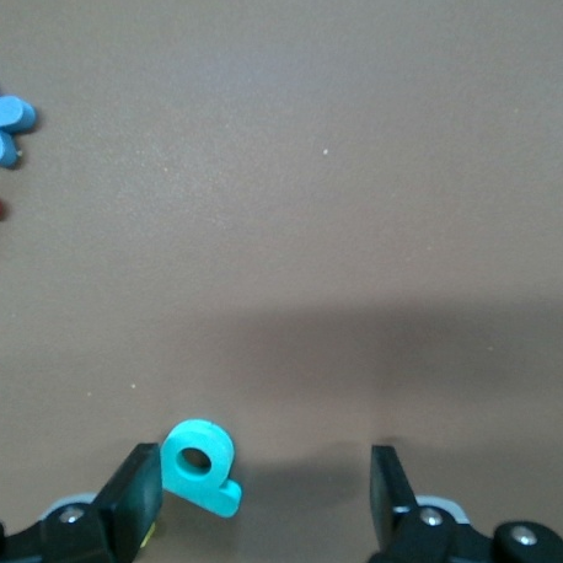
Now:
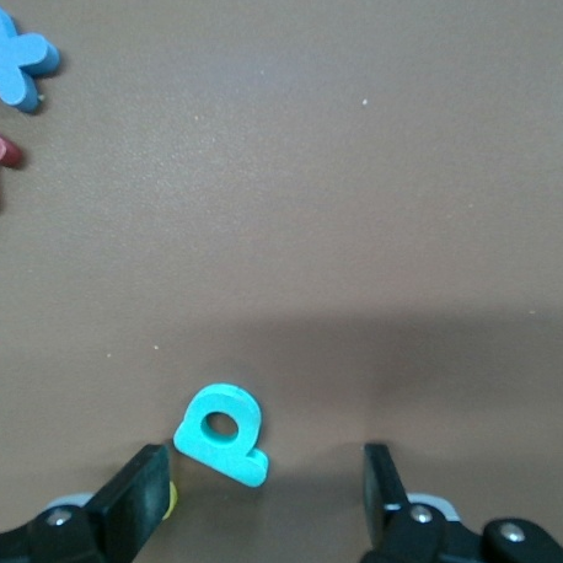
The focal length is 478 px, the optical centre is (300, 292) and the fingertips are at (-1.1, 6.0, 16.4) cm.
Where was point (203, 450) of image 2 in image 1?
[178, 483]
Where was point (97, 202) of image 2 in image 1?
[75, 249]
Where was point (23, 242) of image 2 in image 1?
[6, 288]
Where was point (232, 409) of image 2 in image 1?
[205, 446]
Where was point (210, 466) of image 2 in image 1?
[185, 498]
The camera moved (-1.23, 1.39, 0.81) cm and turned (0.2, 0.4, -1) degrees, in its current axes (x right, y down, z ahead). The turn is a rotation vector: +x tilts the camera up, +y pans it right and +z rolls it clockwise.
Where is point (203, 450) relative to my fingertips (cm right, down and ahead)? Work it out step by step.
Match in image 1: (178, 483)
Lens distortion: small
With the camera's turn undone = (178, 483) rotated by (-0.2, -0.4, 1) degrees = (171, 483)
Disparity in y = 483 - 450 = 33 px
Pixels from centre = 483 - 292 = 191 px
Depth = (focal length * move down - pixels from centre * move ahead) / disparity = (478 * 1.39 - 191 * 0.81) / 33 = (664.42 - 154.71) / 33 = 509.71 / 33 = 15.4 cm
Right of the camera = (x - centre x) * depth / focal length = (203 - 300) * 15.4 / 478 = -3.1 cm
Down from the camera = (y - centre y) * depth / focal length = (450 - 292) * 15.4 / 478 = 5.1 cm
Offset = (right, down, depth) - fingertips = (-3.1, 5.1, 15.4) - (-1.1, 6.0, 16.4) = (-2.0, -0.9, -1.0) cm
Would closing now pinch that exact spot? maybe
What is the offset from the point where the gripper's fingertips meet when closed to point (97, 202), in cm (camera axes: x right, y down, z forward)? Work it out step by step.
Match in image 1: (75, 249)
Lens distortion: small
With the camera's turn undone = (75, 249) rotated by (-0.2, -0.4, 1) degrees = (72, 247)
Disparity in y = 247 - 202 = 45 px
Pixels from centre = 247 - 292 = -45 px
Depth = (focal length * move down - pixels from centre * move ahead) / disparity = (478 * 1.39 - (-45) * 0.81) / 45 = (664.42 - (-36.45)) / 45 = 700.87 / 45 = 15.6 cm
Right of the camera = (x - centre x) * depth / focal length = (97 - 300) * 15.6 / 478 = -6.6 cm
Down from the camera = (y - centre y) * depth / focal length = (202 - 292) * 15.6 / 478 = -2.9 cm
Offset = (right, down, depth) - fingertips = (-6.6, -2.9, 15.6) - (-1.1, 6.0, 16.4) = (-5.5, -8.9, -0.8) cm
Would closing now pinch that exact spot? no
